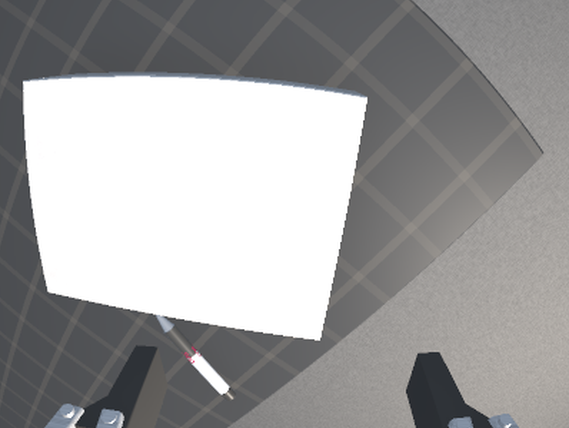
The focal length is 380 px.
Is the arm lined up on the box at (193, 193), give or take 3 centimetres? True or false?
False
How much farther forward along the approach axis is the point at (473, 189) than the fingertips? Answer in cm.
15.5 centimetres
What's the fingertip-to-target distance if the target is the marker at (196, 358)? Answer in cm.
22.7 centimetres
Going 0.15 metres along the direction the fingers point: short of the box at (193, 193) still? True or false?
False
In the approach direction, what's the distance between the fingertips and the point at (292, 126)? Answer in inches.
3.9 inches
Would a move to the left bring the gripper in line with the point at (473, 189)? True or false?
False
